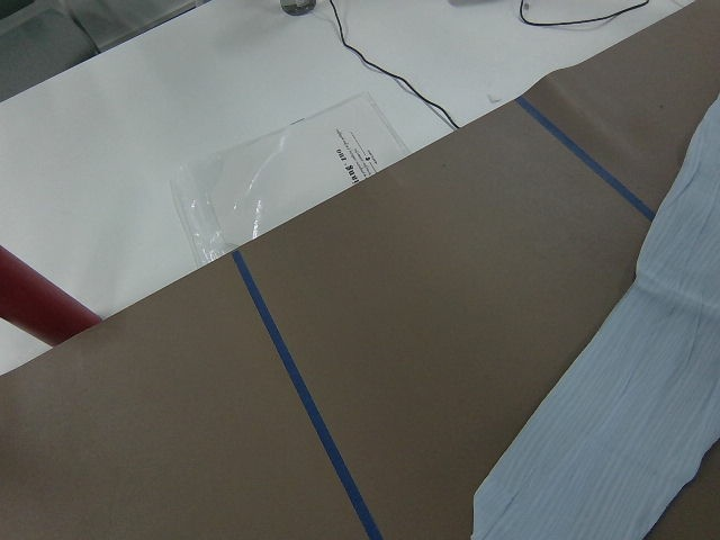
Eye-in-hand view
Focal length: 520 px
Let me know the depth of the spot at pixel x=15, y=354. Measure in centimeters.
The depth is 69.9 centimeters.
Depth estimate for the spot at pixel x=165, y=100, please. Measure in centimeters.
Roughly 94.0 centimeters from the viewpoint.
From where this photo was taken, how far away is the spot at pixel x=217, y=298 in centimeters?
Depth: 58.7 centimeters.
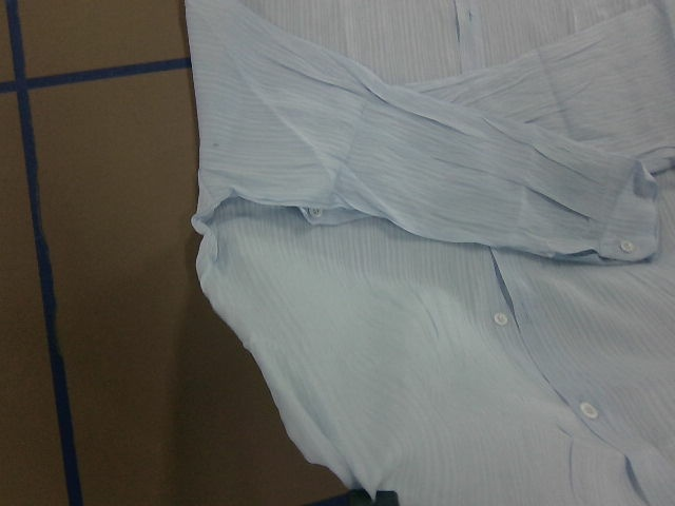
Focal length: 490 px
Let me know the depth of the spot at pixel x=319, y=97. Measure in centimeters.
The depth is 45.5 centimeters.
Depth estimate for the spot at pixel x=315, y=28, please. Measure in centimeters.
Roughly 46.7 centimeters from the viewpoint.
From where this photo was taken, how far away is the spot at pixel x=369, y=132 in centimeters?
Depth: 45.6 centimeters.
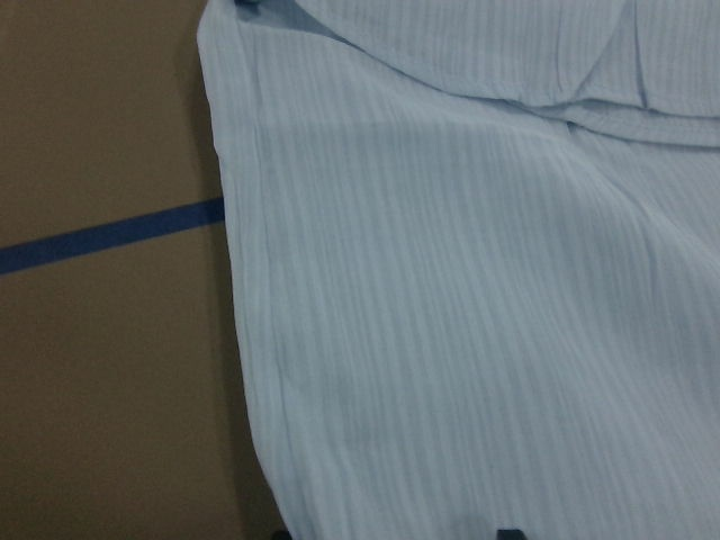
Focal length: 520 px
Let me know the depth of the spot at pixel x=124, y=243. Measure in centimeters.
The depth is 18.9 centimeters.
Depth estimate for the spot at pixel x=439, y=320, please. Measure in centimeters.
Roughly 18.8 centimeters from the viewpoint.
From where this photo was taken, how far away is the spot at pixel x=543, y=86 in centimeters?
Depth: 23.4 centimeters.
